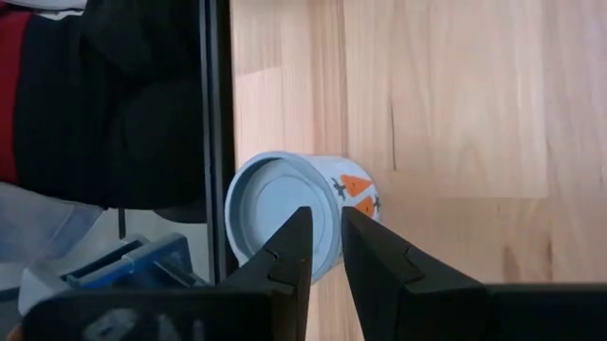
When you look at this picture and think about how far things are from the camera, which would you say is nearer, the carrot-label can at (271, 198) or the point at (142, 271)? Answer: carrot-label can at (271, 198)
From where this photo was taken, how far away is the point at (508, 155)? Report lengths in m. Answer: 0.142
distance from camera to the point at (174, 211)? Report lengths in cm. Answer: 55.5
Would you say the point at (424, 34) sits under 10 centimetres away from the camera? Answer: no
